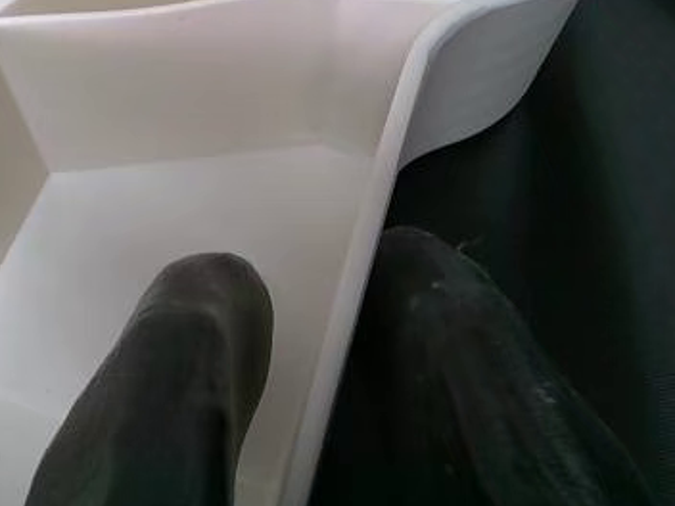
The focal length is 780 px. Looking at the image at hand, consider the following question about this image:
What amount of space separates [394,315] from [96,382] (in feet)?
0.100

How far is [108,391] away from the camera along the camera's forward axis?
0.214ft

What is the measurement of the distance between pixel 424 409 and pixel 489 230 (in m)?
0.059

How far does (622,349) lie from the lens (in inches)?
4.53

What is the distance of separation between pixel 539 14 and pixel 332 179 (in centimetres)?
4.0

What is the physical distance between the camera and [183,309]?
7.5 cm

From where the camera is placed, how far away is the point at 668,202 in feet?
0.419

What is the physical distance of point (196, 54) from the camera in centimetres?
11.0

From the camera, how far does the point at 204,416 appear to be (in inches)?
2.50

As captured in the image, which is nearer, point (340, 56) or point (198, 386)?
point (198, 386)

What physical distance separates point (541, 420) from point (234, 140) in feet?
0.260

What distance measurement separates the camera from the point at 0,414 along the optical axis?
11.2 cm

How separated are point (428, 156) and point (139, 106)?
0.048 m

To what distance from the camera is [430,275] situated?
3.30 inches

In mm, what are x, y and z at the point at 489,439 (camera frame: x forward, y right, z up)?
(63, 12, -14)

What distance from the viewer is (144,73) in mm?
114

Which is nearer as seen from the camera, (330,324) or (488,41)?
(330,324)

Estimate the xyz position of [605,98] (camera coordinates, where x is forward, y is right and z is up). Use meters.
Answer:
(0.136, 0.045, 0.026)

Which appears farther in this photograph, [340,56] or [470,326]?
[340,56]

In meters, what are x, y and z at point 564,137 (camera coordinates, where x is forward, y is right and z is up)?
(0.133, 0.037, 0.019)
